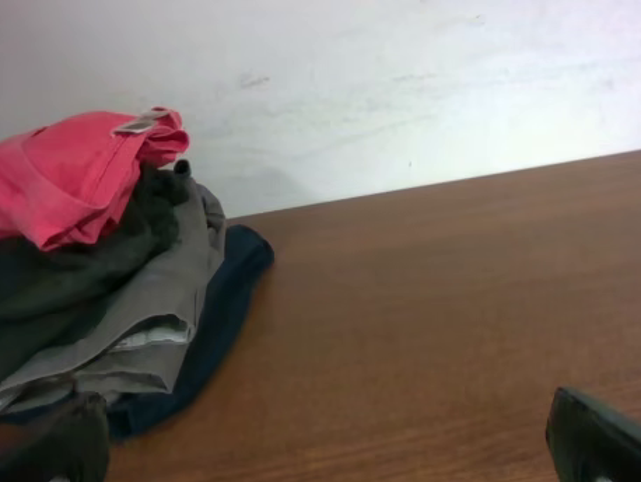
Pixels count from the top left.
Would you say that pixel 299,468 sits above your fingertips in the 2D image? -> No.
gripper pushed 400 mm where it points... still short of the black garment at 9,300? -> no
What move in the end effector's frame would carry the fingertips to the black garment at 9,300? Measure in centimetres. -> It's 21.0 cm left, 8.5 cm down and 17.8 cm forward.
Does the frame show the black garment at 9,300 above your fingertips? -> Yes.
